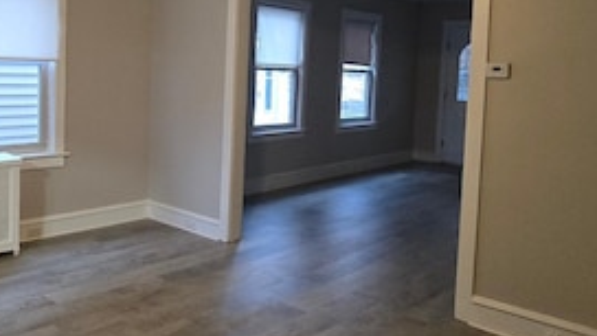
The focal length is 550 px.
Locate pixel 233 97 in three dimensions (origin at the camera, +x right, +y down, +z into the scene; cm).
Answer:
(-55, -58, 438)

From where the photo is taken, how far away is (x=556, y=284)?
10.5 ft

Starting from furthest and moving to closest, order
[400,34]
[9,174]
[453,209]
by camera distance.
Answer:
[400,34] → [453,209] → [9,174]

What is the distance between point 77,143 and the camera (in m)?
4.38

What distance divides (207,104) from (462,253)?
2242mm

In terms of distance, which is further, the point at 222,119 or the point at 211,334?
the point at 222,119

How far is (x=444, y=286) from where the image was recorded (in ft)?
12.9

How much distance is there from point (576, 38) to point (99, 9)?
11.1ft

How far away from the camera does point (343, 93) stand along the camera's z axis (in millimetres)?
7666

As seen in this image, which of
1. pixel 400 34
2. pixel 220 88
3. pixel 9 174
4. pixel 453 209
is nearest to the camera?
pixel 9 174

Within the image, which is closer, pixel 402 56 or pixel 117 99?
pixel 117 99

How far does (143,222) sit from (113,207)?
314 millimetres

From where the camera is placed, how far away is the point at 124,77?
464cm

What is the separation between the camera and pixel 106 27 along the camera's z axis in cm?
442

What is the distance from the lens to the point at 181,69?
4.63m

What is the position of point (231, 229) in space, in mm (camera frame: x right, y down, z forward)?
(-581, 480, 4548)

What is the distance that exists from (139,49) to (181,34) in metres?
0.44

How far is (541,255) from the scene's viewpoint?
3.22 metres

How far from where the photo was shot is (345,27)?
24.3ft

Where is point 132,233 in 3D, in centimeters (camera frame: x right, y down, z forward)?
(-141, 54, 454)

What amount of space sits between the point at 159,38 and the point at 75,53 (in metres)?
0.79

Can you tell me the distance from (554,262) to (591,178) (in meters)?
0.48
